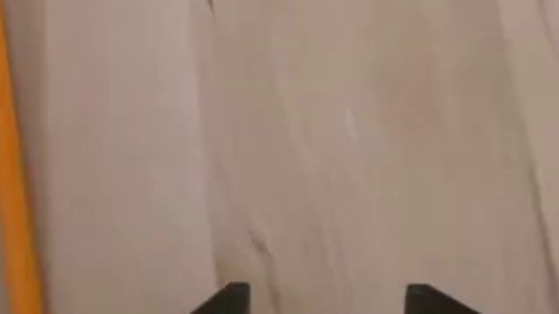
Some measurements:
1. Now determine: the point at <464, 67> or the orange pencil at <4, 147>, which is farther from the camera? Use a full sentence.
Comparing the orange pencil at <4, 147> and the point at <464, 67>, the more distant object is the point at <464, 67>.
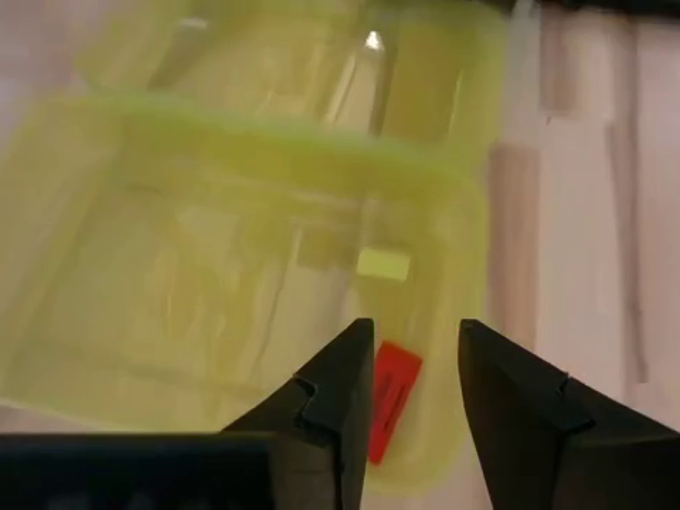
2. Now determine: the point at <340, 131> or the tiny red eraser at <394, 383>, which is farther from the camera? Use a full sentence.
Comparing the tiny red eraser at <394, 383> and the point at <340, 131>, the more distant object is the point at <340, 131>.
